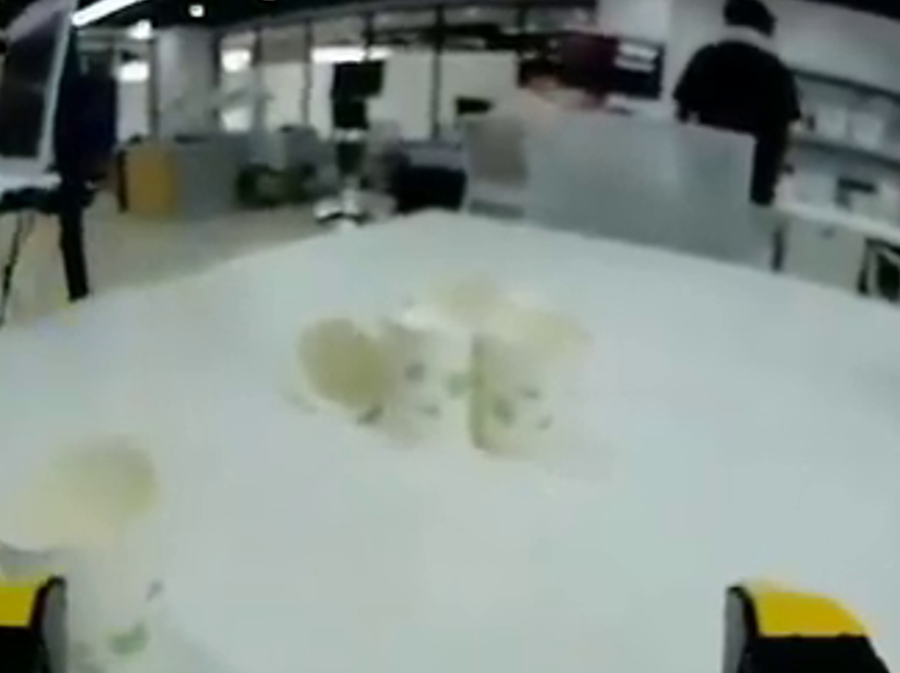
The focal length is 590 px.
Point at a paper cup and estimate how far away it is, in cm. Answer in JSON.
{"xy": [427, 347], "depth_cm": 35.5}
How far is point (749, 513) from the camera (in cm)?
30.1
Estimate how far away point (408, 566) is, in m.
0.275
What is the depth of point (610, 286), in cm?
77.9
